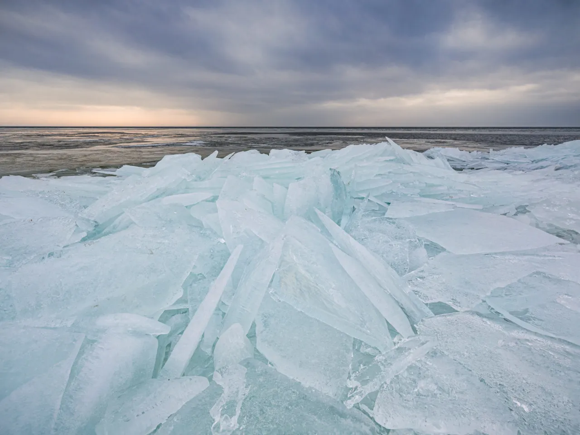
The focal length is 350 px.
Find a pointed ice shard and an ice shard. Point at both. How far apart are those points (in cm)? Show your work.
Pointed ice shard: at (198, 322), depth ≈ 120.9 cm
Ice shard: at (478, 232), depth ≈ 178.2 cm
Gap in the image plane ≈ 132.4 cm
Depth gap = 178.2 − 120.9 = 57.3 cm
Straight-line distance = √(gap in the image plane² + depth gap²) = √(132.4² + 57.3²) = 144.3 cm
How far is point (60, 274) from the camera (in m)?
1.389
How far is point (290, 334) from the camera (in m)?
1.224
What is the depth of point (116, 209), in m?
2.065
